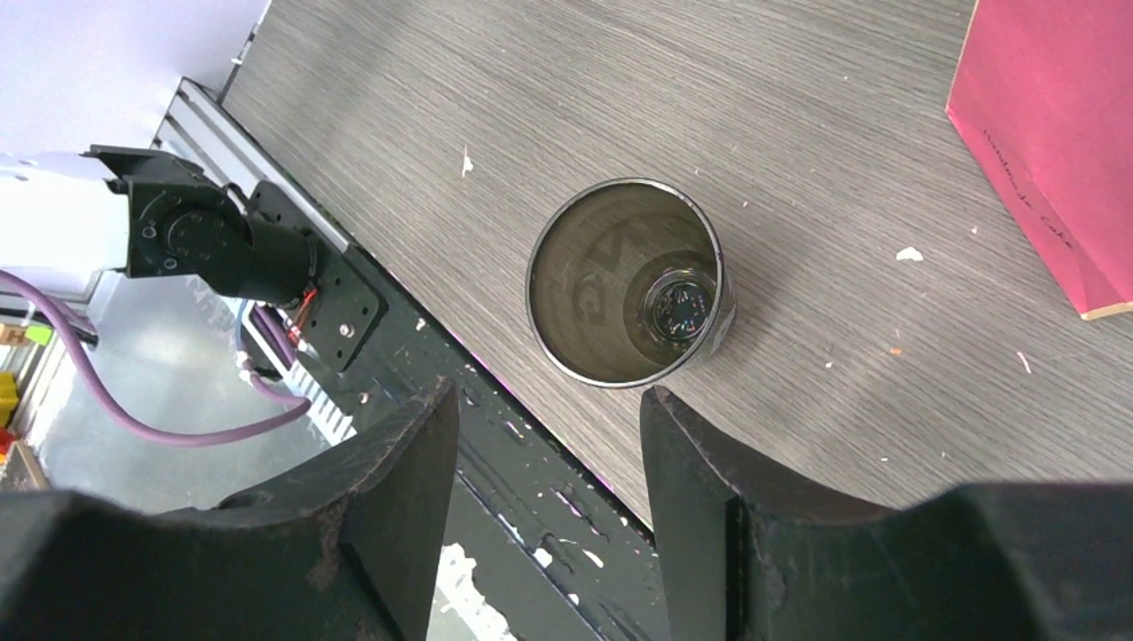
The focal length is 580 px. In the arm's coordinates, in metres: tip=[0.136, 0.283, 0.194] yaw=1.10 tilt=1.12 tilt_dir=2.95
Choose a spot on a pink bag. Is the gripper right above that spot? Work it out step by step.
Pink bag: at (1040, 100)
Spot straight below the gripper: (722, 413)
Gap right in the picture ≈ 0.127 m
Gap up in the picture ≈ 0.093 m
Picture right, in the arm's axes = (cos(yaw), sin(yaw)) = (cos(1.10), sin(1.10)) = (0.454, 0.891)
Picture up, in the arm's axes = (-sin(yaw), cos(yaw)) = (-0.891, 0.454)
Move = gap right × picture right + gap up × picture up = 0.127 × (0.454, 0.891) + 0.093 × (-0.891, 0.454) = (-0.025, 0.155) m
Target = tip + move = (0.136, 0.283) + (-0.025, 0.155) = (0.111, 0.438) m
Distance to move = √((-0.025)² + 0.155²) = 0.157 m
Lined up (within 0.02 m)? 0.157 ≥ 0.02, so no
